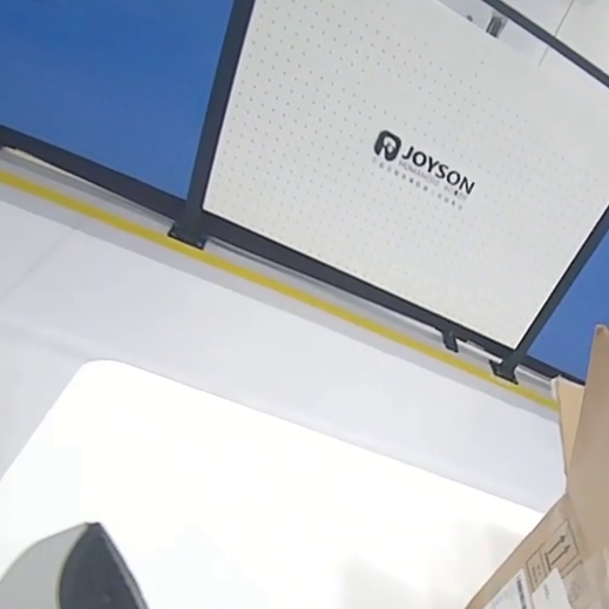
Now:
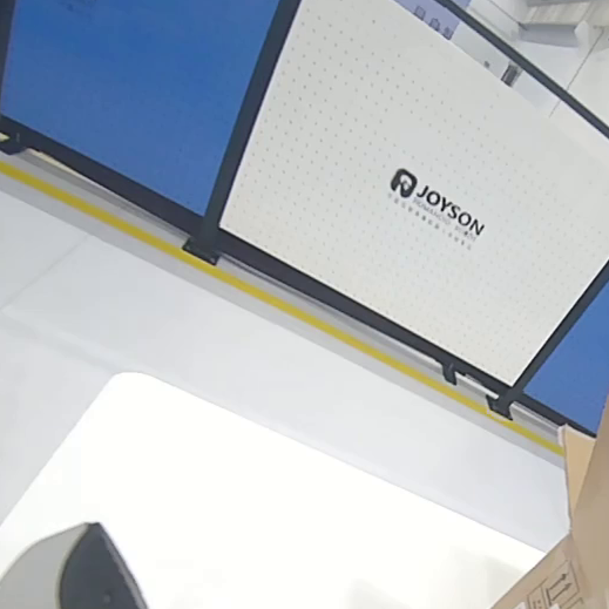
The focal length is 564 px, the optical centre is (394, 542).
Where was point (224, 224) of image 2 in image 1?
[207, 206]
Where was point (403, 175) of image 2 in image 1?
[386, 137]
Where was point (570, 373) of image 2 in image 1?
[574, 330]
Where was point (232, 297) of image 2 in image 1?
[222, 280]
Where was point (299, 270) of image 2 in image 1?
[289, 246]
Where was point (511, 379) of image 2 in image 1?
[513, 342]
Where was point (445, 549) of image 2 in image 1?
[443, 520]
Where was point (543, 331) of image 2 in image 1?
[544, 289]
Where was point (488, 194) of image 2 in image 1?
[476, 149]
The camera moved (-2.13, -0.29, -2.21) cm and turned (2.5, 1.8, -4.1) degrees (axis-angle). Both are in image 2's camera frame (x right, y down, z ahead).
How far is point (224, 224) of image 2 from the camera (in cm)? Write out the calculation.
Match in image 1: (207, 206)
Lens distortion: too large to triangulate
Estimated depth ≈ 215.6 cm
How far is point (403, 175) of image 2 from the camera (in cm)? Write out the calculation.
Match in image 1: (386, 137)
Lens distortion: too large to triangulate
Estimated depth ≈ 206.6 cm
